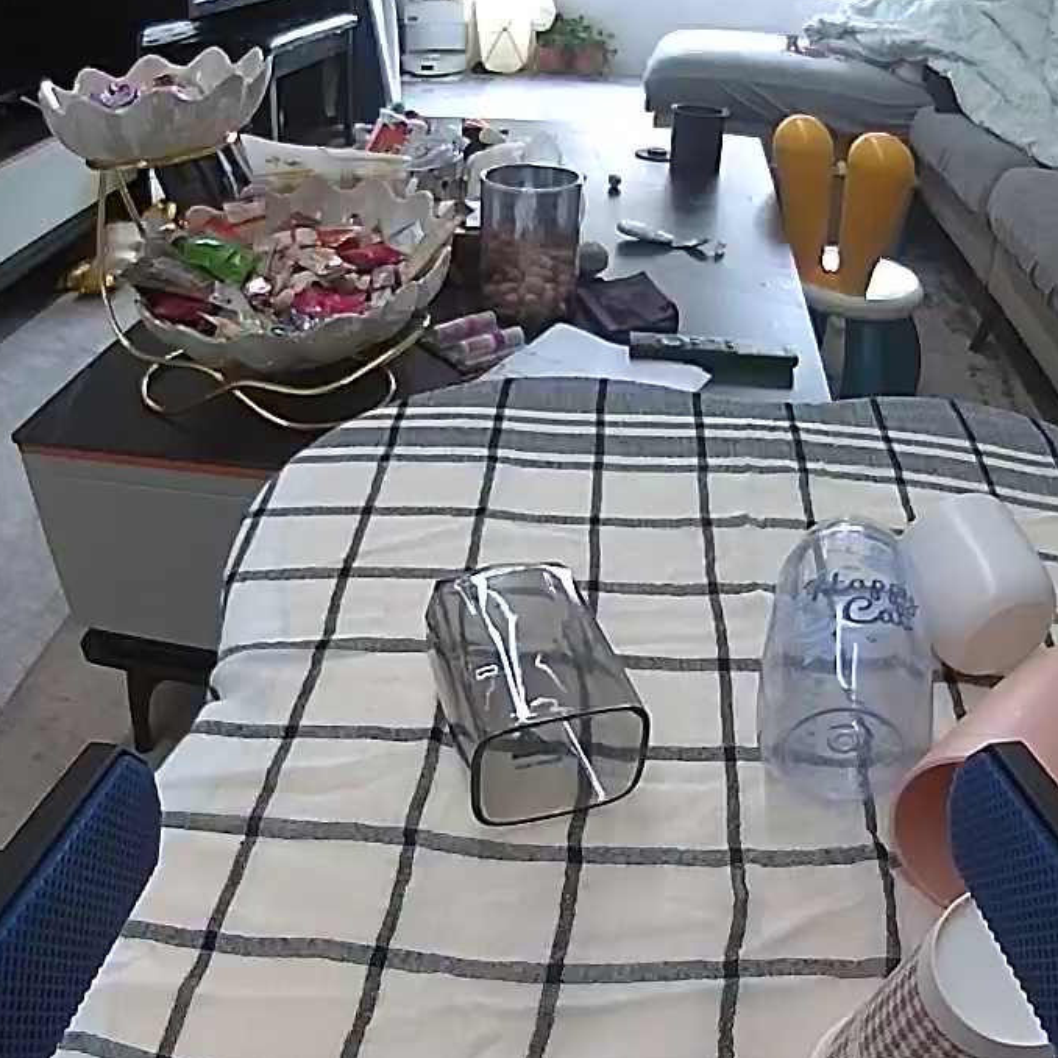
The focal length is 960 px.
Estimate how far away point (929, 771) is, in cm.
31.9
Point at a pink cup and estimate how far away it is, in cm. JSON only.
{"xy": [1057, 715], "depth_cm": 32.3}
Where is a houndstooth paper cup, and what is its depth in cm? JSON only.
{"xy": [924, 1057], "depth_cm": 20.6}
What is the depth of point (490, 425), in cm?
60.9
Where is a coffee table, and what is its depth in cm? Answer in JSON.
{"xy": [721, 292], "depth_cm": 105.8}
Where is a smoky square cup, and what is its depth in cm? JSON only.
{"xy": [536, 693], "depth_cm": 34.3}
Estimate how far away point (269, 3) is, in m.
2.762
